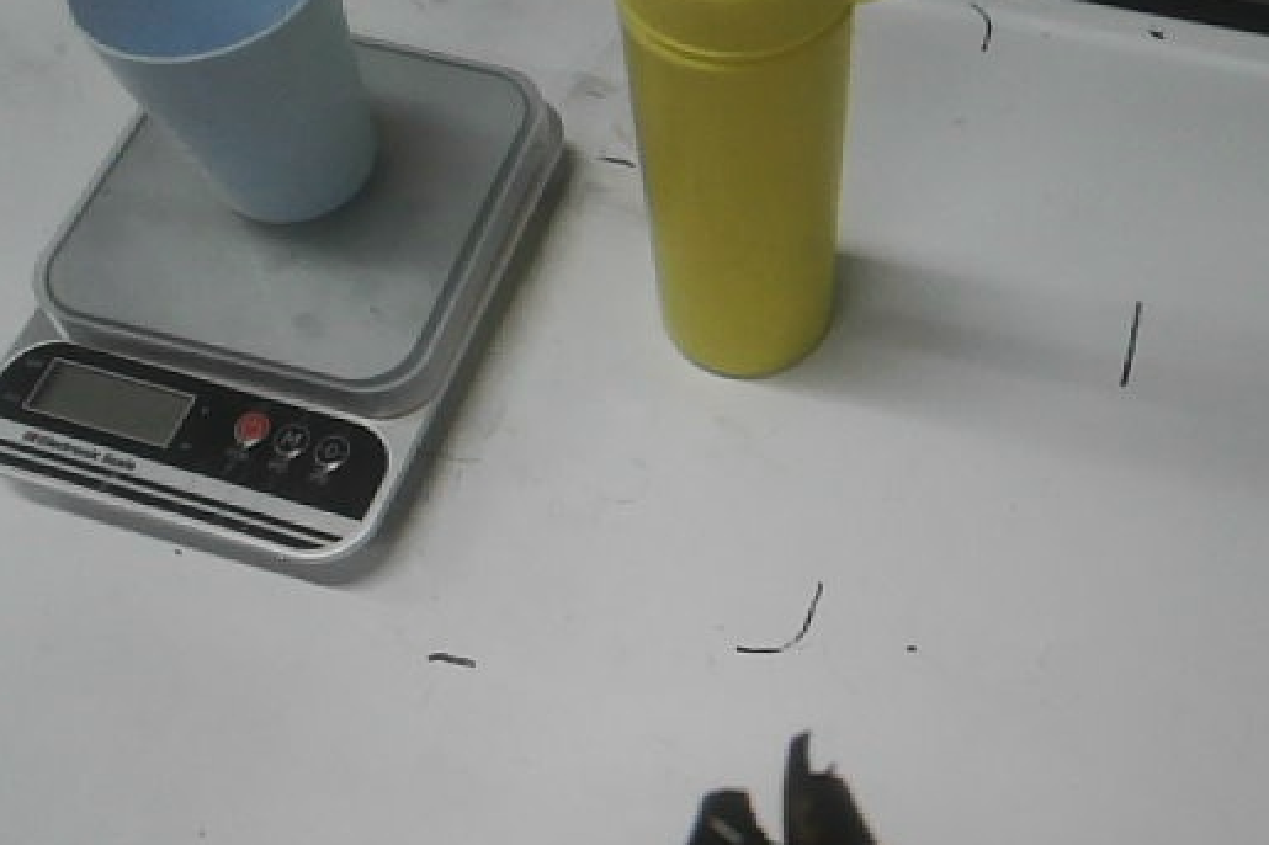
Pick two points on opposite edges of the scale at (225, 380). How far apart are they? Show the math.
Real size: about 14.7 cm
Edge pixels: (83, 200), (464, 368)
Size in the image = sqrt((464 - 83)^2 + (368 - 200)^2) = 416 px
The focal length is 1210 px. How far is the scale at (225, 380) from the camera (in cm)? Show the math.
Depth = focal length * real size / size in the image = 1210 * 14.7 / 416 = 42.8 cm
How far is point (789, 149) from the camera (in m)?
0.333
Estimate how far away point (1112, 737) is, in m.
0.377
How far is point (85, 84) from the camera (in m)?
0.499
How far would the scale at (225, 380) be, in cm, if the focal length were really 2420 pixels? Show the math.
Depth = focal length * real size / size in the image = 2420 * 14.7 / 416 = 85.5 cm
